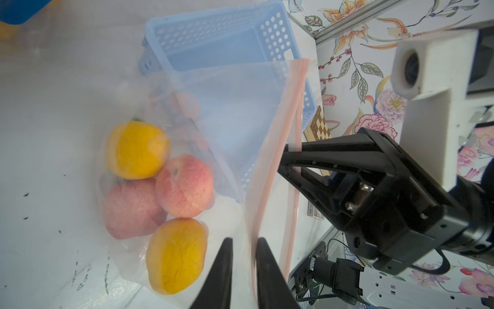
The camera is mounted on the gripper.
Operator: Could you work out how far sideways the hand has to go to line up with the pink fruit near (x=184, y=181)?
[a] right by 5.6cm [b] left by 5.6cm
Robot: b
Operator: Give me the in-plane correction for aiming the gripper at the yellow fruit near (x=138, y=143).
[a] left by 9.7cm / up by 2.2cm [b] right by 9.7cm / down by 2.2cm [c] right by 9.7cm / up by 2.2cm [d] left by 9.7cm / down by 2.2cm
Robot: a
